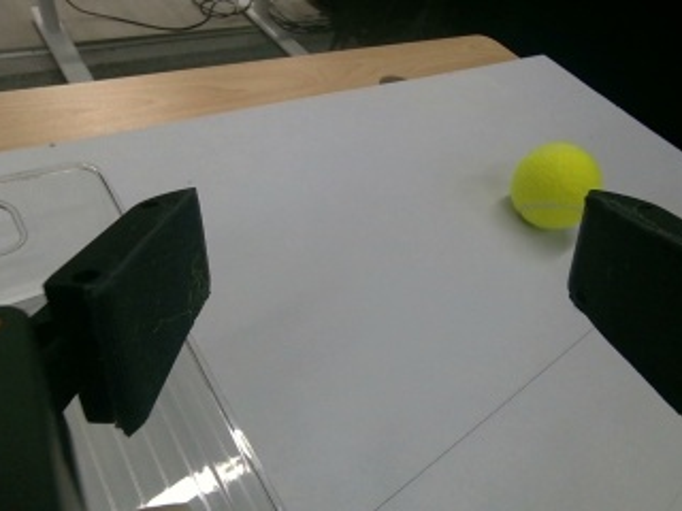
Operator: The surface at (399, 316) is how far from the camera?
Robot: From where the picture was taken, the surface at (399, 316) is about 28.2 centimeters away.
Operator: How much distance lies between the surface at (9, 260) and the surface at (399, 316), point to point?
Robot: Taking depth into account, the surface at (9, 260) and the surface at (399, 316) are 21.6 centimeters apart.
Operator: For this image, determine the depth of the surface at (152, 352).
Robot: The picture puts the surface at (152, 352) at a depth of 8.1 centimeters.
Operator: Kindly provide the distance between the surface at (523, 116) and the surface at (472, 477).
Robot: The 3D distance between the surface at (523, 116) and the surface at (472, 477) comes to 39.8 centimeters.
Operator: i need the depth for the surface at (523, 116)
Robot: From the lens, the surface at (523, 116) is about 49.5 centimeters away.
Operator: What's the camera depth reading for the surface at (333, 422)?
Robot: The estimated depth of the surface at (333, 422) from the camera is 23.0 centimeters.
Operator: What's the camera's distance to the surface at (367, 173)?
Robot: From where the picture was taken, the surface at (367, 173) is about 36.7 centimeters away.
